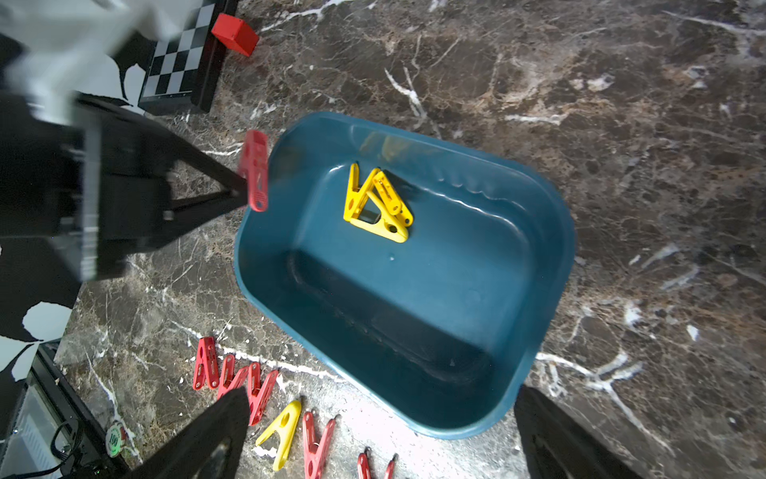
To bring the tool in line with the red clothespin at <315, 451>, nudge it left.
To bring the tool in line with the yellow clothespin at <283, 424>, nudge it left.
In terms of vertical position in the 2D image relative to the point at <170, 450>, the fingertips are further up.
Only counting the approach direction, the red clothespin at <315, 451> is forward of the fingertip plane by 8.0cm.
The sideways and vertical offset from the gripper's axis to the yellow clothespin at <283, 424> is 9.4cm to the left and 17.3cm down.
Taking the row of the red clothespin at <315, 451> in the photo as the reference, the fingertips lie above it.
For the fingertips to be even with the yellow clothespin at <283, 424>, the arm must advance 9.8cm.
